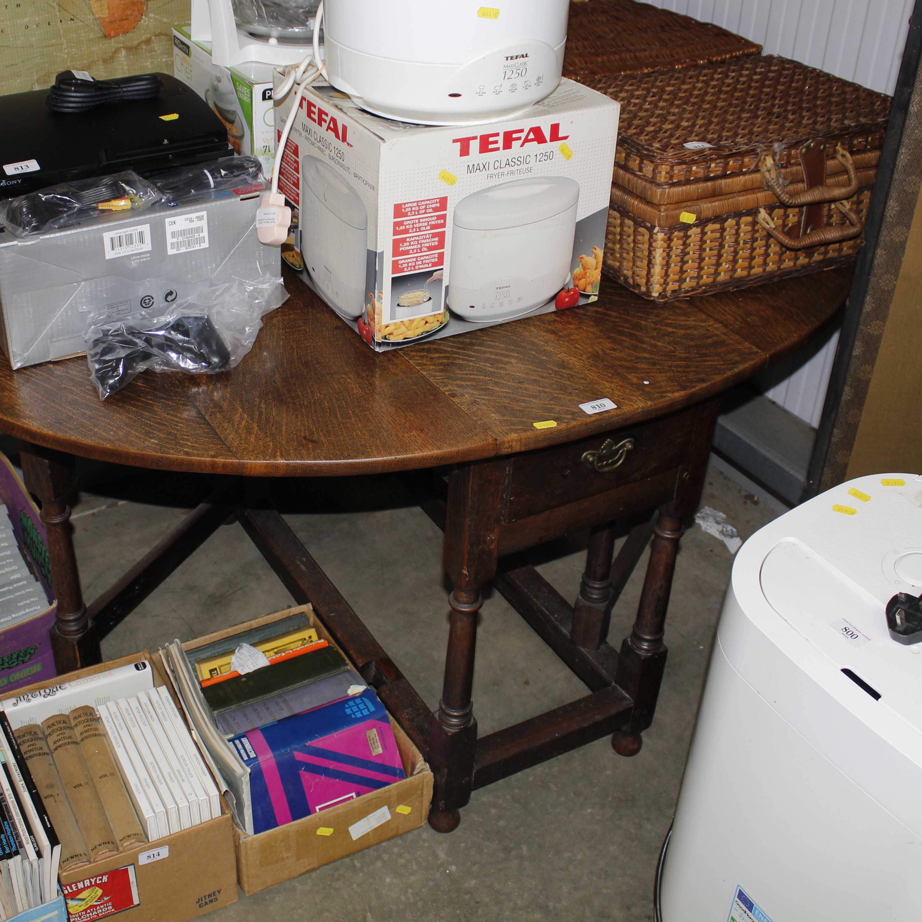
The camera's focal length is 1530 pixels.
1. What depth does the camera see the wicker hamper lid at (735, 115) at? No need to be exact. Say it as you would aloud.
one hundred ninety-eight centimetres
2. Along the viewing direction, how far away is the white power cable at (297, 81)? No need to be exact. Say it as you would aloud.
one hundred eighty-three centimetres
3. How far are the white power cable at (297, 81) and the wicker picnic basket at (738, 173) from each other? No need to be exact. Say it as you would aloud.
fifty-four centimetres
